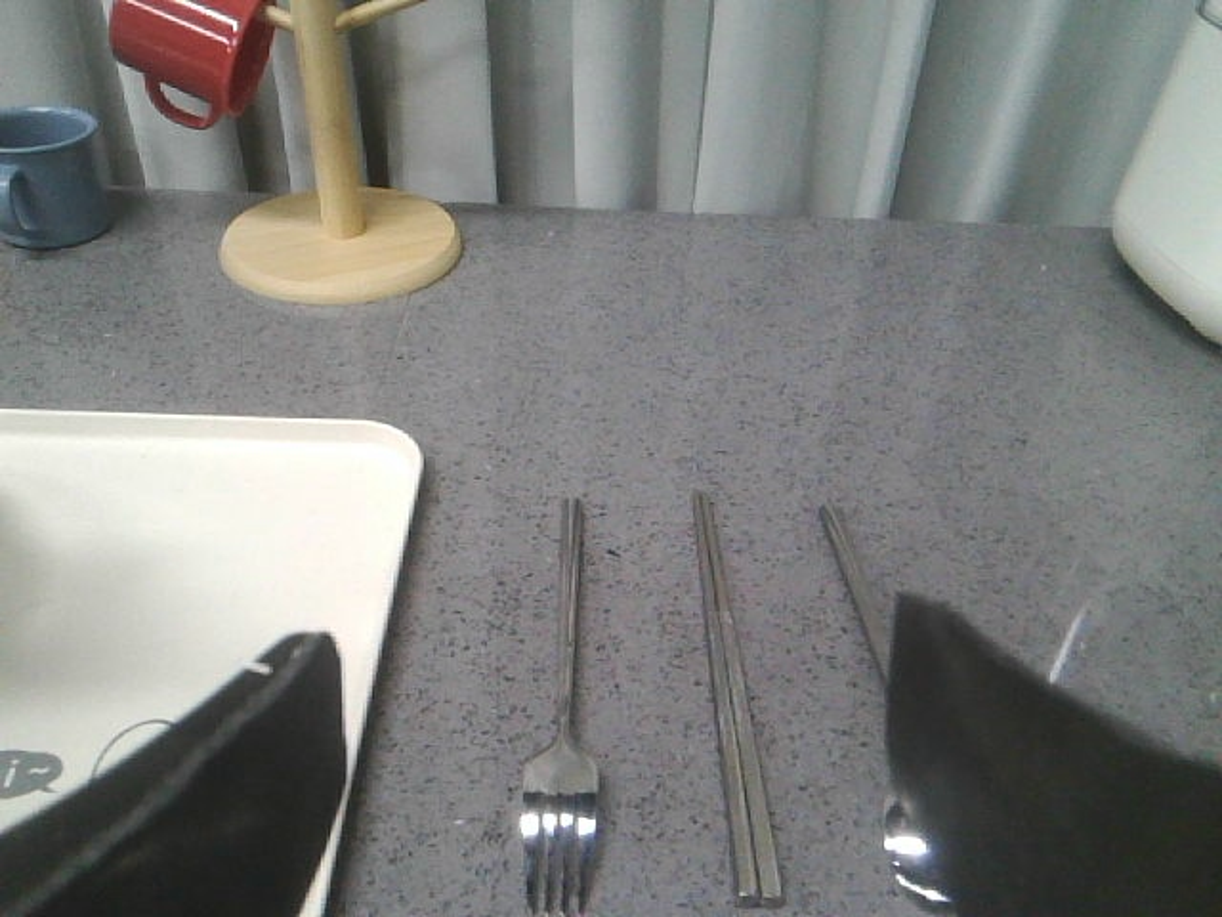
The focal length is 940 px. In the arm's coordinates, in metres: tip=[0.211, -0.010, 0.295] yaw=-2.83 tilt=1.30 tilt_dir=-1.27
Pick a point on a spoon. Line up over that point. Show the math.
Spoon: at (858, 575)
Spot straight below the gripper: below the picture
Gap right in the picture ≈ 0.102 m
Gap up in the picture ≈ 0.210 m
Picture right, in the arm's axes = (cos(yaw), sin(yaw)) = (cos(-2.83), sin(-2.83)) = (-0.952, -0.307)
Picture up, in the arm's axes = (-sin(yaw), cos(yaw)) = (0.307, -0.952)
Move = gap right * picture right + gap up * picture up = 0.102 * (-0.952, -0.307) + 0.210 * (0.307, -0.952) = (-0.033, -0.231) m
New position = tip + move = (0.211, -0.010) + (-0.033, -0.231) = (0.178, -0.241) m
Distance to move = sqrt((-0.033)^2 + (-0.231)^2) = 0.233 m
Lined up to begin with (within 0.02 m)? 0.233 >= 0.02, so no
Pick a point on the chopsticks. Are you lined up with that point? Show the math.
Chopsticks: at (730, 709)
Spot straight below the gripper: below the picture
Gap right in the picture ≈ 0.041 m
Gap up in the picture ≈ 0.139 m
Picture right, in the arm's axes = (cos(yaw), sin(yaw)) = (cos(-2.83), sin(-2.83)) = (-0.952, -0.307)
Picture up, in the arm's axes = (-sin(yaw), cos(yaw)) = (0.307, -0.952)
Move = gap right * picture right + gap up * picture up = 0.041 * (-0.952, -0.307) + 0.139 * (0.307, -0.952) = (0.004, -0.145) m
New position = tip + move = (0.211, -0.010) + (0.004, -0.145) = (0.215, -0.155) m
Distance to move = sqrt(0.004^2 + (-0.145)^2) = 0.145 m
Lined up (within 0.02 m)? 0.145 >= 0.02, so no
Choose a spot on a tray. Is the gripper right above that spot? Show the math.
Tray: at (193, 537)
Spot straight below the gripper: below the picture
Gap right in the picture ≈ -0.176 m
Gap up in the picture ≈ 0.220 m
Picture right, in the arm's axes = (cos(yaw), sin(yaw)) = (cos(-2.83), sin(-2.83)) = (-0.952, -0.307)
Picture up, in the arm's axes = (-sin(yaw), cos(yaw)) = (0.307, -0.952)
Move = gap right * picture right + gap up * picture up = -0.176 * (-0.952, -0.307) + 0.220 * (0.307, -0.952) = (0.235, -0.155) m
New position = tip + move = (0.211, -0.010) + (0.235, -0.155) = (0.446, -0.165) m
Distance to move = sqrt(0.235^2 + (-0.155)^2) = 0.282 m
Lined up (within 0.02 m)? 0.282 >= 0.02, so no
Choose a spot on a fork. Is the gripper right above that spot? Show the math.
Fork: at (568, 652)
Spot straight below the gripper: below the picture
Gap right in the picture ≈ -0.018 m
Gap up in the picture ≈ 0.165 m
Picture right, in the arm's axes = (cos(yaw), sin(yaw)) = (cos(-2.83), sin(-2.83)) = (-0.952, -0.307)
Picture up, in the arm's axes = (-sin(yaw), cos(yaw)) = (0.307, -0.952)
Move = gap right * picture right + gap up * picture up = -0.018 * (-0.952, -0.307) + 0.165 * (0.307, -0.952) = (0.068, -0.152) m
New position = tip + move = (0.211, -0.010) + (0.068, -0.152) = (0.279, -0.162) m
Distance to move = sqrt(0.068^2 + (-0.152)^2) = 0.167 m
Lined up (within 0.02 m)? 0.167 >= 0.02, so no
